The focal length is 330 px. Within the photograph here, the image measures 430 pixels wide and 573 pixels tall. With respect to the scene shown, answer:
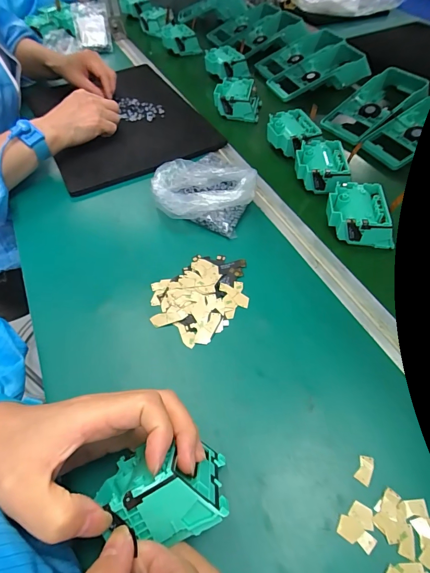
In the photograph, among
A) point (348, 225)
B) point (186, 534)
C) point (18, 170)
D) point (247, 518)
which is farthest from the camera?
point (18, 170)

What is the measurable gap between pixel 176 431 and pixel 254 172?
30.8 cm

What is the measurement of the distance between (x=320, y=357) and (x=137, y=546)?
210 millimetres

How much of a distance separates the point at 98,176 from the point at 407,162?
0.453 metres

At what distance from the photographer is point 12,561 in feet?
0.504

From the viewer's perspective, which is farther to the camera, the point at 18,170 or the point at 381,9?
the point at 381,9

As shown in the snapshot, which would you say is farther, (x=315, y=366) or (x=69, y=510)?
(x=315, y=366)

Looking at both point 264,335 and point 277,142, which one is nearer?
point 264,335

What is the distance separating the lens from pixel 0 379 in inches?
11.42

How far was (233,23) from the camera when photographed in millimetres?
871

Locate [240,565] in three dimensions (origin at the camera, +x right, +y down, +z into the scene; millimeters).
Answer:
(17, 186, 223)

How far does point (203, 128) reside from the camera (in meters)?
0.567

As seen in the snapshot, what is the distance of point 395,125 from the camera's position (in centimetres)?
55.1

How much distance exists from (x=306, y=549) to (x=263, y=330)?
173 mm

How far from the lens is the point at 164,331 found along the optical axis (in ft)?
1.118

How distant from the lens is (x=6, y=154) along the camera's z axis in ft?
1.420

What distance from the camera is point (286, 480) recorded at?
257mm

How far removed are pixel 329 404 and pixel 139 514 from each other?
17.7 cm

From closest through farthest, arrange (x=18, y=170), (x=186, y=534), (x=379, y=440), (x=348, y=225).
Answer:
(x=186, y=534) → (x=379, y=440) → (x=348, y=225) → (x=18, y=170)

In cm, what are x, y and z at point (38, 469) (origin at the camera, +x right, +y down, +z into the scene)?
(-9.6, 10.0, 18.2)

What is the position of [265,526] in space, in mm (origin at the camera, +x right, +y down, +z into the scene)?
(36, 171, 239)

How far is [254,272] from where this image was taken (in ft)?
1.249

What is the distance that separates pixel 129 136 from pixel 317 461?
0.534m
